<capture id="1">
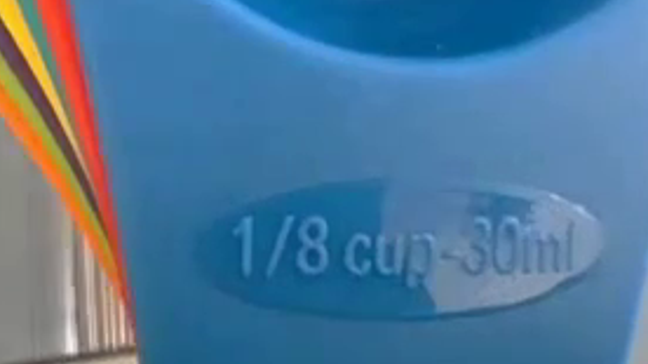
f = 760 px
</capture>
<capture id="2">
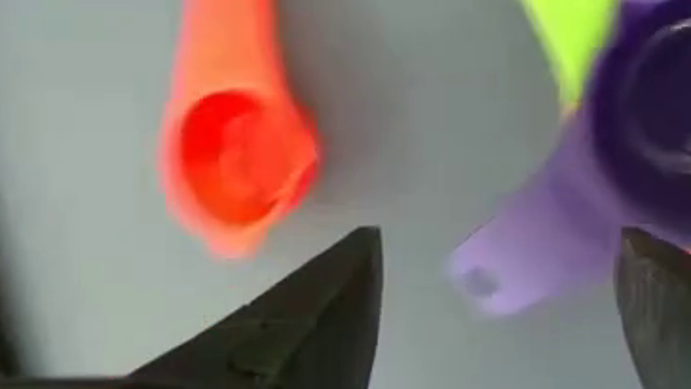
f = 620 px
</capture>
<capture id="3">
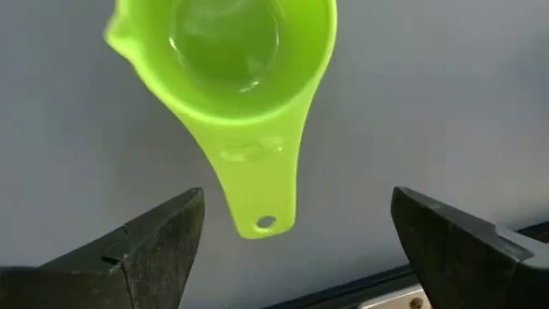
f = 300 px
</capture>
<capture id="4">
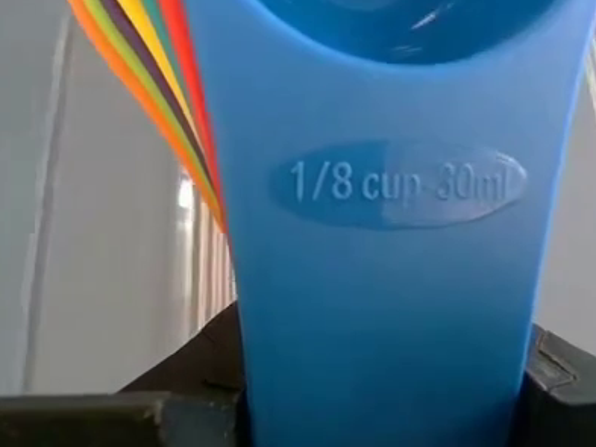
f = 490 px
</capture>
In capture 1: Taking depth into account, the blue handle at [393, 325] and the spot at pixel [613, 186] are 18 millimetres apart.
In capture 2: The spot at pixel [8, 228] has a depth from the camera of 375 millimetres.
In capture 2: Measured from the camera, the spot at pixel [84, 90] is 329 millimetres away.
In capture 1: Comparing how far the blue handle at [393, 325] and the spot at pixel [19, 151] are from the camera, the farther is the spot at pixel [19, 151].
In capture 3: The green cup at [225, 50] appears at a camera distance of 153 millimetres.
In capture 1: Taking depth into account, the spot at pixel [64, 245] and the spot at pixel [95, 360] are 48 millimetres apart.
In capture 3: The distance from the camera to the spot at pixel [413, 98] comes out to 174 millimetres.
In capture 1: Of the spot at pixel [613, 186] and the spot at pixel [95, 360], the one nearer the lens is the spot at pixel [613, 186].
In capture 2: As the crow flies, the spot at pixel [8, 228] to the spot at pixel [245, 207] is 177 millimetres.
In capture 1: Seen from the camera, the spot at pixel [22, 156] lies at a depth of 286 millimetres.
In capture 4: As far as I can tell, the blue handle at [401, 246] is 56 millimetres from the camera.
